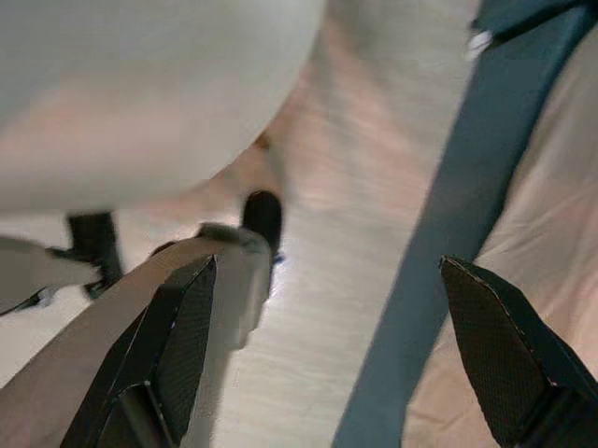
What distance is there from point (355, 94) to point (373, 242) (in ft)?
0.809

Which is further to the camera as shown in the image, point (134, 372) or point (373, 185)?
point (373, 185)

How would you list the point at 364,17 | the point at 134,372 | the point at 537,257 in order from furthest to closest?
the point at 364,17 → the point at 537,257 → the point at 134,372

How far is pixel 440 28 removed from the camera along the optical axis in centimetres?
58.6

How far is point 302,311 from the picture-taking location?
630 millimetres

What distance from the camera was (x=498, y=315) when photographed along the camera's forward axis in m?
0.084

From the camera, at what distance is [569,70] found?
37.7cm

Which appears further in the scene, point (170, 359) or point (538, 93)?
point (538, 93)

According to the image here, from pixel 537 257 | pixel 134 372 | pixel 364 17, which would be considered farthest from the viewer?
pixel 364 17

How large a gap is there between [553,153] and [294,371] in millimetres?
498

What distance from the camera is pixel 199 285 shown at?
0.318 ft

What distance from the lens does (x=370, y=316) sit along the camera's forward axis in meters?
0.635

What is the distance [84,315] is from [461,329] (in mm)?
147

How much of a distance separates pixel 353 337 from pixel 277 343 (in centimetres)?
13.0

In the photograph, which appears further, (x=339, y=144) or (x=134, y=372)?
(x=339, y=144)

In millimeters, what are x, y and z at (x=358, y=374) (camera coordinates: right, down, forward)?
(102, 269, 654)

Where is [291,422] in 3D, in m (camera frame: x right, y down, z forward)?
(-0.013, 0.351, 0.652)

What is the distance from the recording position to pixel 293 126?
615 millimetres

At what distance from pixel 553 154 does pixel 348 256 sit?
352 millimetres

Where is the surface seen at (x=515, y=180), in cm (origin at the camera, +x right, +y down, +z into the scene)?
(23.1, -4.2, 40.3)

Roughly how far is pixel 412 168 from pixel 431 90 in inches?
5.08

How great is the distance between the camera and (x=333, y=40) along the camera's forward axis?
23.42 inches

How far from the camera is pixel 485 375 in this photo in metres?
0.088
